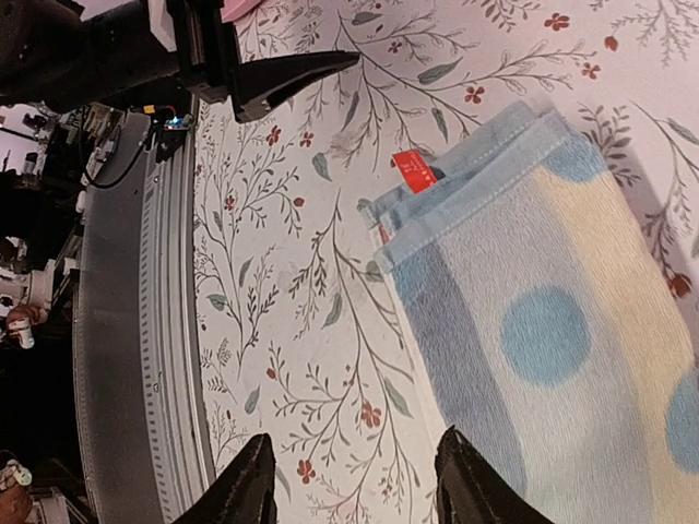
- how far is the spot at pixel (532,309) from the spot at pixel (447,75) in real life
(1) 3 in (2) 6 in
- (2)
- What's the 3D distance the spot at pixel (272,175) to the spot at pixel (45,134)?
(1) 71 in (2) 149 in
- (2)
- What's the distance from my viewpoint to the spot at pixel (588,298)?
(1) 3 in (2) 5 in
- (2)
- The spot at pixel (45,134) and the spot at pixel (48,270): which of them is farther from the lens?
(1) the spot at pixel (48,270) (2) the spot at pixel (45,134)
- (2)
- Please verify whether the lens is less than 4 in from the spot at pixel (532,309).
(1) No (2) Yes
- (1)
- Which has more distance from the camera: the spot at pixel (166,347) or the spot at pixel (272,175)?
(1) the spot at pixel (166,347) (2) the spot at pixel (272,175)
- (1)
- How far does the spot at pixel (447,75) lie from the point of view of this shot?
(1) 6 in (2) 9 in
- (2)
